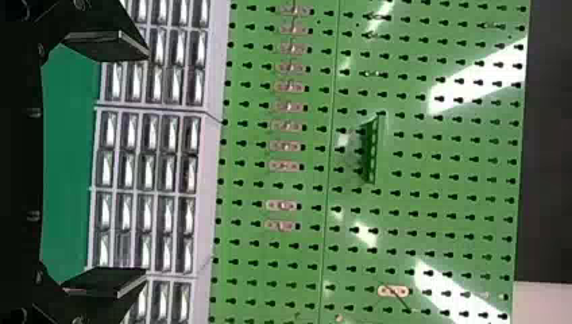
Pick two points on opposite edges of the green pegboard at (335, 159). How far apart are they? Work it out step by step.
Real size ~ 76.3 cm
Endpoints: (222, 153), (518, 169)
Size in the image = sqrt((518 - 222)**2 + (169 - 153)**2) = 296 px
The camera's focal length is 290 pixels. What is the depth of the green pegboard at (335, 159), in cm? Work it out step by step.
Distance = focal length * real size / size in the image = 290 * 76.3 / 296 = 74.8 cm
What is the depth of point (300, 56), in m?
0.74
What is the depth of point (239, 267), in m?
0.73
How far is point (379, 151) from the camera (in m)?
0.66
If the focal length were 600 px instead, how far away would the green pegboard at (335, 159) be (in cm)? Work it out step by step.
Distance = focal length * real size / size in the image = 600 * 76.3 / 296 = 154.7 cm
